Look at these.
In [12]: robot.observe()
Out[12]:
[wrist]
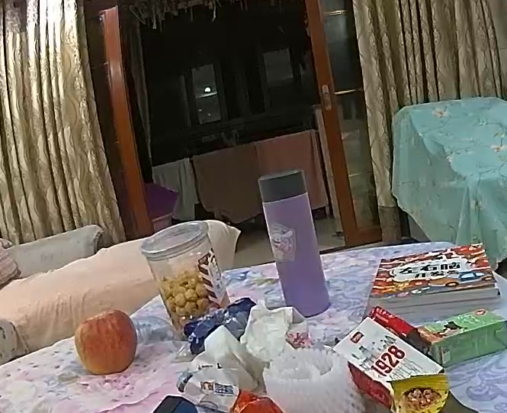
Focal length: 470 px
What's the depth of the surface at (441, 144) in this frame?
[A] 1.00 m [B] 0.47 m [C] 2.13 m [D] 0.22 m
[C] 2.13 m
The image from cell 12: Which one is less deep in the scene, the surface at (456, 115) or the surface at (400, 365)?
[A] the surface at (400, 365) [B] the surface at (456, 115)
[A] the surface at (400, 365)
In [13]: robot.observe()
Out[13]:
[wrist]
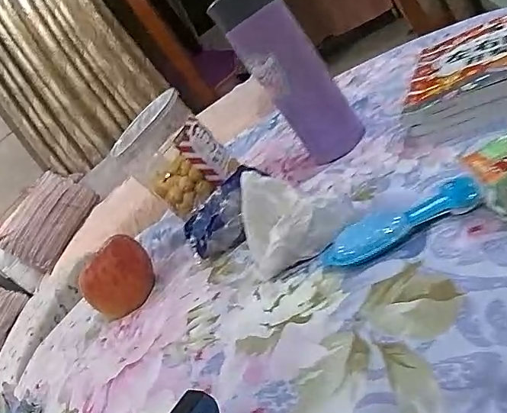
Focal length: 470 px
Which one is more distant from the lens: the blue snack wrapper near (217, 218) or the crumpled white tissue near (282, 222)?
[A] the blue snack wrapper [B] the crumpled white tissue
[A] the blue snack wrapper
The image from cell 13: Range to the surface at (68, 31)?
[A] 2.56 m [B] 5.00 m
[A] 2.56 m
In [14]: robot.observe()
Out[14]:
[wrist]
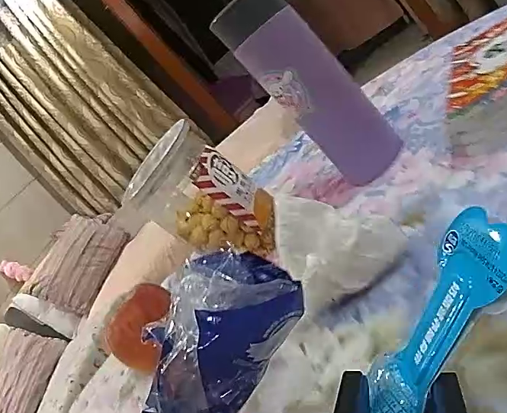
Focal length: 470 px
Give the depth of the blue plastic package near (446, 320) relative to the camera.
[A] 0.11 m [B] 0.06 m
[A] 0.11 m
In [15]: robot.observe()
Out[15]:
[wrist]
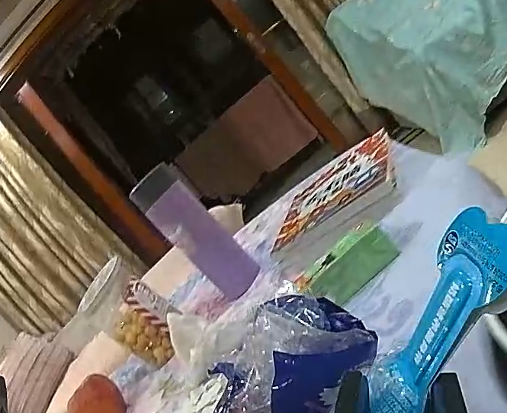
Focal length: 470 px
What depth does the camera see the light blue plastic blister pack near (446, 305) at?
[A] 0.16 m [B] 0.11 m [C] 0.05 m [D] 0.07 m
[B] 0.11 m
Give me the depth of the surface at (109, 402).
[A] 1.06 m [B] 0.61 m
[B] 0.61 m
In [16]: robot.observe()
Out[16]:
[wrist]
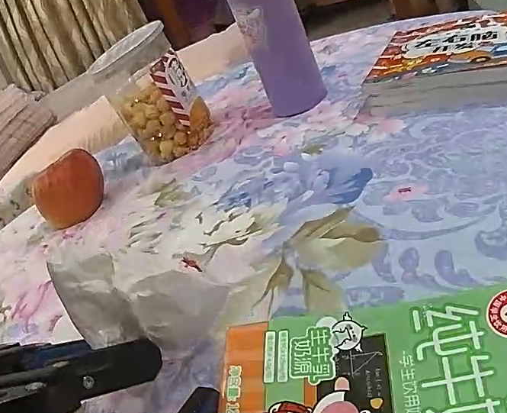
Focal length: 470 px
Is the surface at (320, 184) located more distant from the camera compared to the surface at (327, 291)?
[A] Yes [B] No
[A] Yes
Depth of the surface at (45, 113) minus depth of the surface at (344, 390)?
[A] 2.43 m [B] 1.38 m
[A] 2.43 m
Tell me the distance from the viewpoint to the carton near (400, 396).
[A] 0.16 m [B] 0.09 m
[B] 0.09 m
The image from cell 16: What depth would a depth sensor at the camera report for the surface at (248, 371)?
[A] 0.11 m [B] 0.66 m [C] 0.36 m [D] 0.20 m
[A] 0.11 m
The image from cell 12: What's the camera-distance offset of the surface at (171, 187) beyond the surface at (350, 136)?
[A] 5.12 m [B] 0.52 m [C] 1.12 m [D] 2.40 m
[C] 1.12 m
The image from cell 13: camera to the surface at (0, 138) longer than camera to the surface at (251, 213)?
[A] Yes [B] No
[A] Yes
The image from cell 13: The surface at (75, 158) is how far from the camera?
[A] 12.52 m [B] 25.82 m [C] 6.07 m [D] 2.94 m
[D] 2.94 m
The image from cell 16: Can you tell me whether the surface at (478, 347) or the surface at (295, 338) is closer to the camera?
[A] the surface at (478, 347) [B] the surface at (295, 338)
[A] the surface at (478, 347)
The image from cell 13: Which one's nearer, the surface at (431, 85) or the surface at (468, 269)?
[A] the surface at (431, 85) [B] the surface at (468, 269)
[B] the surface at (468, 269)
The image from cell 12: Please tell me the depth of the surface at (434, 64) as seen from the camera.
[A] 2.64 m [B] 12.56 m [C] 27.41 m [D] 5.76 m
[A] 2.64 m
